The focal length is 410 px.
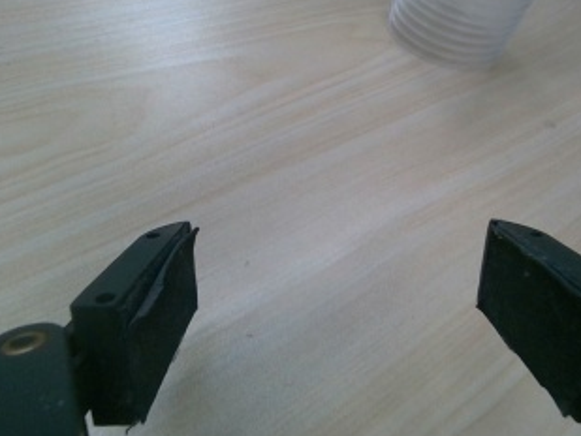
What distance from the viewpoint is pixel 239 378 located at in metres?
0.121

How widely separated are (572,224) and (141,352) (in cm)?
18.0

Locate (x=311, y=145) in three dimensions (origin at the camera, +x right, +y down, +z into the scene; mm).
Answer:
(9, -31, 175)

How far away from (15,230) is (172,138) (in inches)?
2.51

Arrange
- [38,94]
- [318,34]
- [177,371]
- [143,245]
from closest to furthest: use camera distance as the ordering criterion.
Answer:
1. [143,245]
2. [177,371]
3. [38,94]
4. [318,34]

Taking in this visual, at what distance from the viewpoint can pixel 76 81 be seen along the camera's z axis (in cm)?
17.5

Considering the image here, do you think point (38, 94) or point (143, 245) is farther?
point (38, 94)

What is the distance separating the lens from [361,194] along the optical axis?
0.539 feet

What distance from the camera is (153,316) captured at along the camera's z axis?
7.3cm

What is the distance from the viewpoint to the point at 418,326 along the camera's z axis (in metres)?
0.137

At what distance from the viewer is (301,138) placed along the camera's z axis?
17.6 centimetres

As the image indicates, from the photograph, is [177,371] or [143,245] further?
[177,371]

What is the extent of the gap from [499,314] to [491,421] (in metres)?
0.054

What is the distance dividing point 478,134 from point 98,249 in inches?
6.79

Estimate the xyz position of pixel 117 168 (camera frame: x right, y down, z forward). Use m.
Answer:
(-0.065, -0.019, 0.154)

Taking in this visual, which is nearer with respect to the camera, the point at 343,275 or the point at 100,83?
the point at 343,275

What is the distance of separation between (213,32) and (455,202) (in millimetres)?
144

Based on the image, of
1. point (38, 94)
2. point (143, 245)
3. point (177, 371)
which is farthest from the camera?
point (38, 94)

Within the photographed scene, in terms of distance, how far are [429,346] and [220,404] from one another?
6.9 centimetres

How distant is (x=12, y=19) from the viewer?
0.626ft

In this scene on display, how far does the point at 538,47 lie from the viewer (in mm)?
246

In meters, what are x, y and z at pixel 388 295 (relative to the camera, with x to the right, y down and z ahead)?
(0.034, 0.027, 0.142)

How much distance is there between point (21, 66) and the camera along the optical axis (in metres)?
0.176
